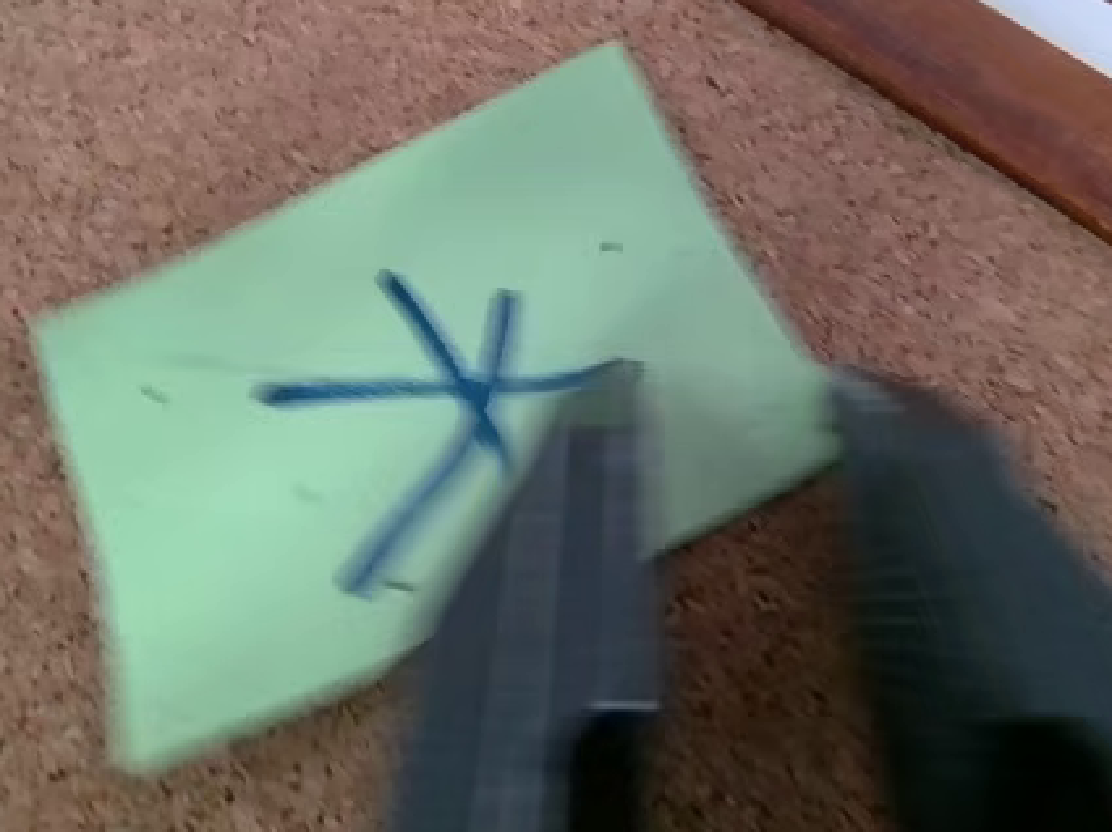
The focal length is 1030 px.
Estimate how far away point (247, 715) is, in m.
0.096
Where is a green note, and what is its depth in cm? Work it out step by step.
Pixel: (294, 472)
Edge pixels: (97, 559), (732, 249)
Size in the image = √((732 - 97)² + (559 - 249)²) = 707 px
True size ≈ 7.5 cm
Depth = focal length · true size / size in the image = 1030 · 7.5 / 707 = 10.9 cm
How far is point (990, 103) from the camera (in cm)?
12.2
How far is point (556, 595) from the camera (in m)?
0.067
